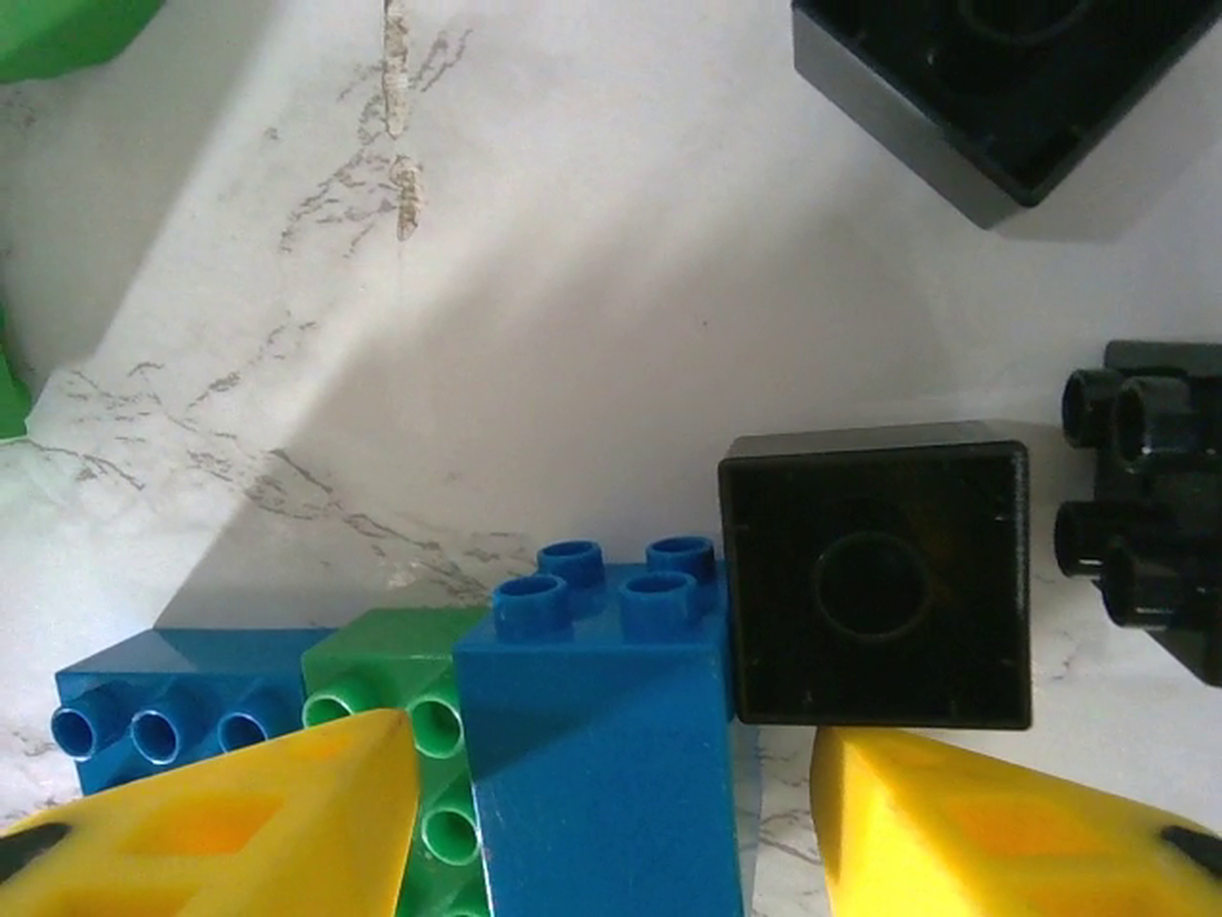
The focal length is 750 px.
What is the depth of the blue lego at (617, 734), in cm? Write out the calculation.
Physical size ≈ 3.0 cm
Endpoints: (471, 755), (732, 718)
Apparent size = √((732 - 471)² + (755 - 718)²) = 264 px
Depth = focal length · physical size / apparent size = 750 · 3.0 / 264 = 8.5 cm
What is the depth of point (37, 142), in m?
0.127
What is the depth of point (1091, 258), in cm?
9.2
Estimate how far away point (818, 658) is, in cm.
8.6
